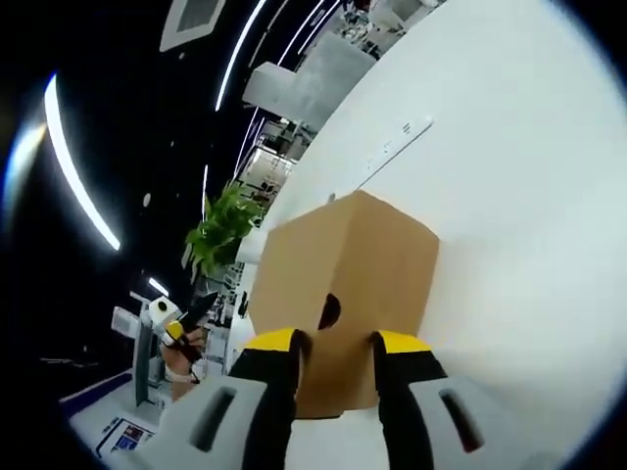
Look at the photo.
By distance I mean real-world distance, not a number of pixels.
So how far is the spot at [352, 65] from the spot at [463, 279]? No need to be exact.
Straight line: 943 mm.
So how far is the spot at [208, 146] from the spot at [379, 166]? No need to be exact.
Straight line: 5014 mm.
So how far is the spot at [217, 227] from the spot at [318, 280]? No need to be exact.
Straight line: 638 mm.
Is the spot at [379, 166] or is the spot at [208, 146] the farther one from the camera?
Farther: the spot at [208, 146]
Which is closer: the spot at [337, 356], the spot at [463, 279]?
That's the spot at [337, 356].
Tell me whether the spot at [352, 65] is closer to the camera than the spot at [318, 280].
no
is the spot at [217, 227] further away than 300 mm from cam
yes
